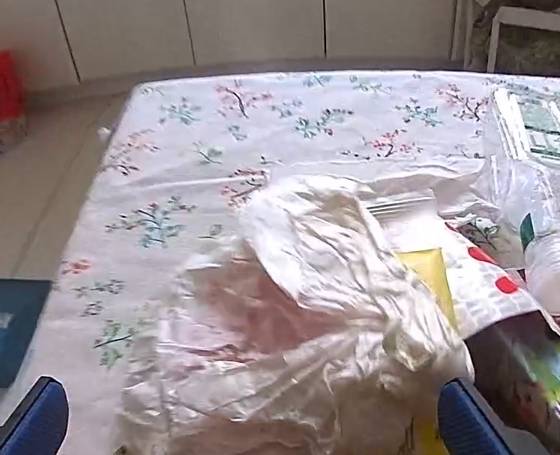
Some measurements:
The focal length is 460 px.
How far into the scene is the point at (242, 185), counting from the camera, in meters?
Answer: around 0.308 meters
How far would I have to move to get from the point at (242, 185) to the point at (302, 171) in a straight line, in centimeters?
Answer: around 4.3 centimeters
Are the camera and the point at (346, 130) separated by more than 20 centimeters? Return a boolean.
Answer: true
